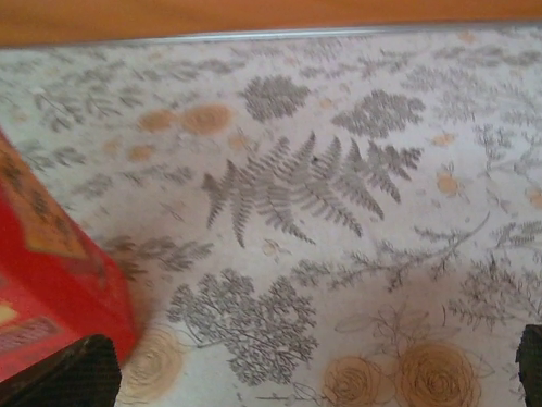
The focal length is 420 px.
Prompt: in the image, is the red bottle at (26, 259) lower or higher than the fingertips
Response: In the image, the red bottle at (26, 259) appears higher than the fingertips.

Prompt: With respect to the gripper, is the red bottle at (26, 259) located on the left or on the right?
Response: The answer is left.

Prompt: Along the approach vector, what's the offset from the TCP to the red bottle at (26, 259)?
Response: Looks like 5.2 cm.

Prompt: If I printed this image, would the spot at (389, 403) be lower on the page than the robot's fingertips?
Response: Yes.

